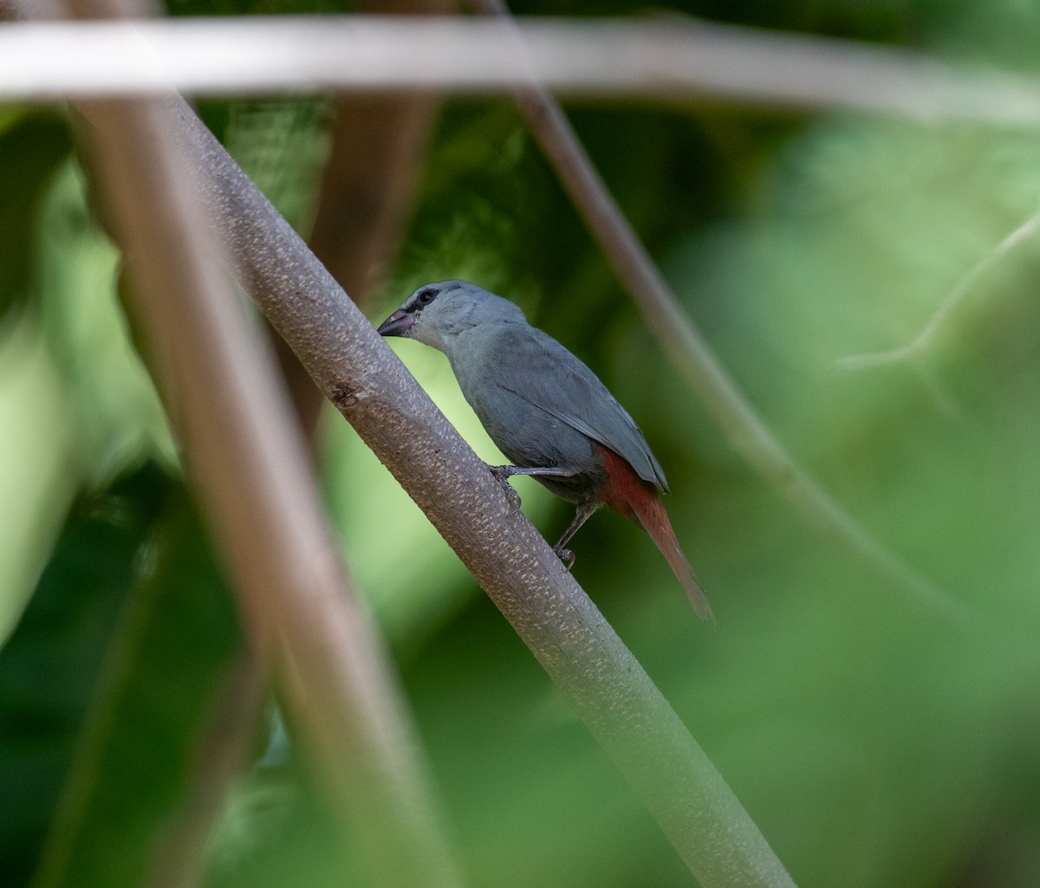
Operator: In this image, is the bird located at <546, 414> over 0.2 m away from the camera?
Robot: Yes
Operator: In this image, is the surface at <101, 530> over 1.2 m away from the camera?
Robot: No
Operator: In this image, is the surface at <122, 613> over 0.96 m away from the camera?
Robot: No
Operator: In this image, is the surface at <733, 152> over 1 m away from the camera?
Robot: No
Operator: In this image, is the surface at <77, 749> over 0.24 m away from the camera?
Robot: Yes
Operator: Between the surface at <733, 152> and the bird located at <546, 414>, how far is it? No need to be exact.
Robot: 19 cm
